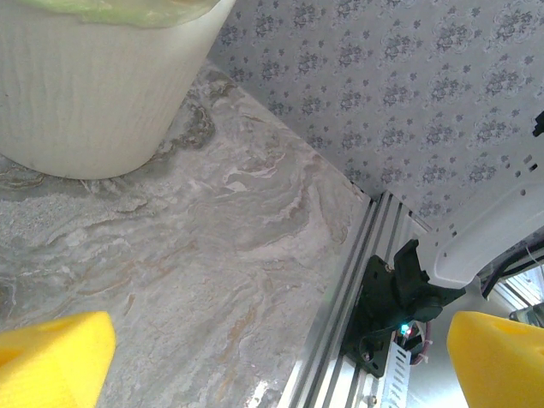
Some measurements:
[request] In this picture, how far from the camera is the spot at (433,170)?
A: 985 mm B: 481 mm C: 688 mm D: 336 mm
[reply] C
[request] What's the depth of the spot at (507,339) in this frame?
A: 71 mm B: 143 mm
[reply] A
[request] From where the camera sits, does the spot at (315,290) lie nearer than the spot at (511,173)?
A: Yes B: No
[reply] B
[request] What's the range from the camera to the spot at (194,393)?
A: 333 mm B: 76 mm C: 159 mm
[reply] A
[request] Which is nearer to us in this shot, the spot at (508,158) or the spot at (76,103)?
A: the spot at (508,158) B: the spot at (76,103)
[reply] B
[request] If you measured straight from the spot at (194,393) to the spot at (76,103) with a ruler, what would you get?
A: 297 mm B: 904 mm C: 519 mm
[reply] A
